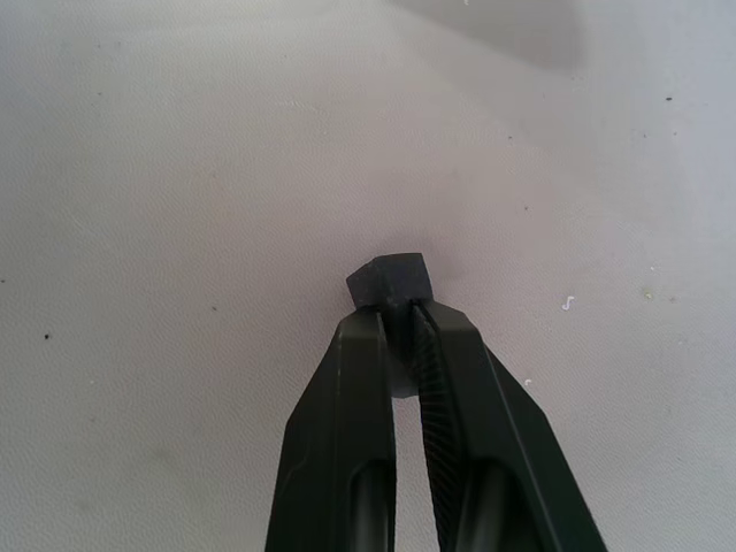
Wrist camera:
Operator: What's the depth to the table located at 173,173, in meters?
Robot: 0.108 meters
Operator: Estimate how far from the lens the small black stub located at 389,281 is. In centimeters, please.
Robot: 9.4 centimeters
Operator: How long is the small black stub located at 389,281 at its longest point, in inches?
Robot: 0.7 inches
